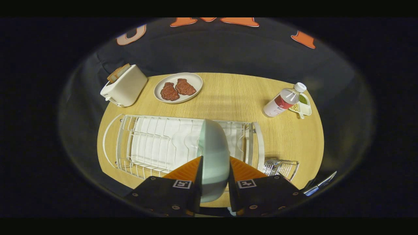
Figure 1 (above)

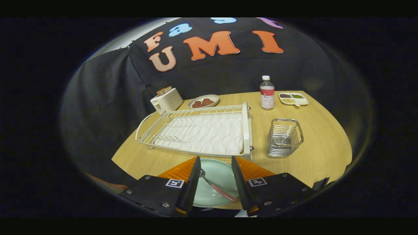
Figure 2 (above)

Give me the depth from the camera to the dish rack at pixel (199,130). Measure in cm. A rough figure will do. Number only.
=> 43
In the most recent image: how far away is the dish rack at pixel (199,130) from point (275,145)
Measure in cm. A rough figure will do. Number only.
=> 29
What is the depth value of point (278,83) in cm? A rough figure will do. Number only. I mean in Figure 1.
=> 39
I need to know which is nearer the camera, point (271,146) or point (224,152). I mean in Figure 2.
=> point (271,146)
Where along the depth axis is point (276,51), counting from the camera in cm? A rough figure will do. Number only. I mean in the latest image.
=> 42
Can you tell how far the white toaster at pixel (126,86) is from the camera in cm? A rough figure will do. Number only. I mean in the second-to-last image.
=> 28
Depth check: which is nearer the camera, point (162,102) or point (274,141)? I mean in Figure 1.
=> point (274,141)
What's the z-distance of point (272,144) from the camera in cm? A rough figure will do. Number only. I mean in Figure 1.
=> 30
